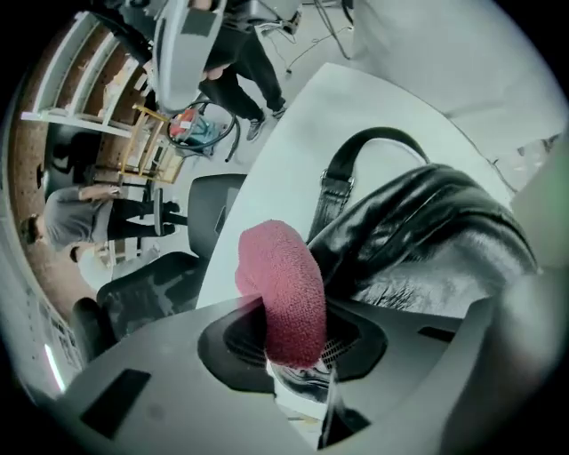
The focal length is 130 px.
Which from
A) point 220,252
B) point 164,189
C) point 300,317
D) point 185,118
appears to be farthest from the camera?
point 164,189

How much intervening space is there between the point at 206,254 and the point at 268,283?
0.743 metres

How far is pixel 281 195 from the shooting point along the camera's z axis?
0.180 meters

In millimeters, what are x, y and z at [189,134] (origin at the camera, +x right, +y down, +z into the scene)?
(-829, -781, 862)

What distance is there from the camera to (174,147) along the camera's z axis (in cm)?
84.2

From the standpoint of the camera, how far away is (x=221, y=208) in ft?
1.978

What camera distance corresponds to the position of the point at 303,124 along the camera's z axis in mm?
162

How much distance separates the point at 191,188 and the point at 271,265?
0.828 m

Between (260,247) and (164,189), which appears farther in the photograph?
(164,189)

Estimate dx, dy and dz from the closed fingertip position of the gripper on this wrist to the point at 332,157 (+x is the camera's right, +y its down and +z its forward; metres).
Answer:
(0.048, -0.140, 0.045)

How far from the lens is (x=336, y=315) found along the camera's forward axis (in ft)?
0.205

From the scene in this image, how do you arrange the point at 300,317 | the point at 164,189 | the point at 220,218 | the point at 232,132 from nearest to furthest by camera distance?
the point at 300,317
the point at 220,218
the point at 232,132
the point at 164,189

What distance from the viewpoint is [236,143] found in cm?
104.7

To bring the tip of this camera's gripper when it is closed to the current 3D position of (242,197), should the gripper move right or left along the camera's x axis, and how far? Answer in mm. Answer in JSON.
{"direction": "left", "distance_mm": 78}

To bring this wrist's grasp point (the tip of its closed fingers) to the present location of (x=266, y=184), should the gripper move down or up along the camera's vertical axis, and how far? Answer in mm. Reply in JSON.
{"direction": "up", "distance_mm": 113}

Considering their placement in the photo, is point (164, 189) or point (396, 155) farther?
point (164, 189)

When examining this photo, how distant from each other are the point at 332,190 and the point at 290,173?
0.061 m

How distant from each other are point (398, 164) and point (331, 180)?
0.300 ft

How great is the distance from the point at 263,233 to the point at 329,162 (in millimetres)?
127

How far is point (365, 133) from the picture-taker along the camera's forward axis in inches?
5.22

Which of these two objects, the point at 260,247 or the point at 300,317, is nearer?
the point at 300,317

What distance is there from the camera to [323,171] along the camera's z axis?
0.516 feet

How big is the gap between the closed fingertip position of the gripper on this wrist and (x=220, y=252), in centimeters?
17.2

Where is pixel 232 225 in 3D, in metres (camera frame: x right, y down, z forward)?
(-0.089, -0.002, 0.210)

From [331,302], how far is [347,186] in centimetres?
12.8

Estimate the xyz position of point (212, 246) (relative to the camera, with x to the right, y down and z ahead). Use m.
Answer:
(-0.393, 0.107, 0.645)

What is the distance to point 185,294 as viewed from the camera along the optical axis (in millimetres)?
398
